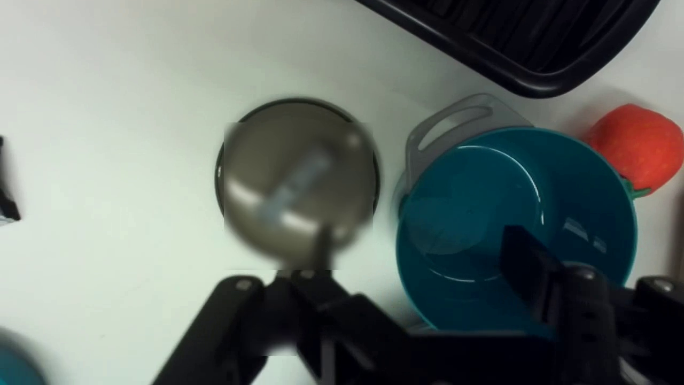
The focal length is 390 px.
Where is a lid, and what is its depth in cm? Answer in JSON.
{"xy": [297, 164], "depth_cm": 26.6}
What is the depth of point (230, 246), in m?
0.281
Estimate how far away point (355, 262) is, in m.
0.279
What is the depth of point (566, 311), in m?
0.095
